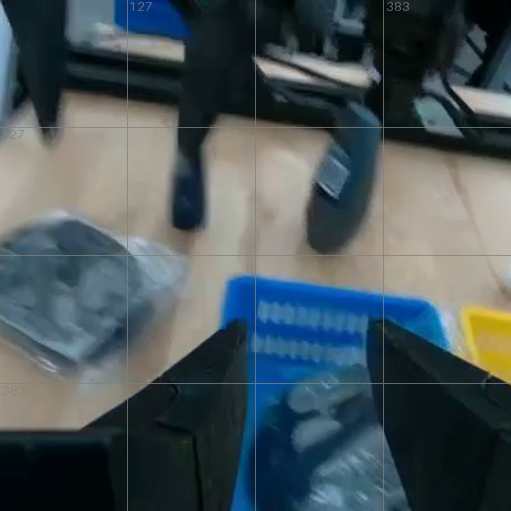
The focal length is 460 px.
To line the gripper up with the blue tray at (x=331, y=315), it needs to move 2.6 cm right.
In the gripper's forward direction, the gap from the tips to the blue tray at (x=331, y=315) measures 12.3 cm.
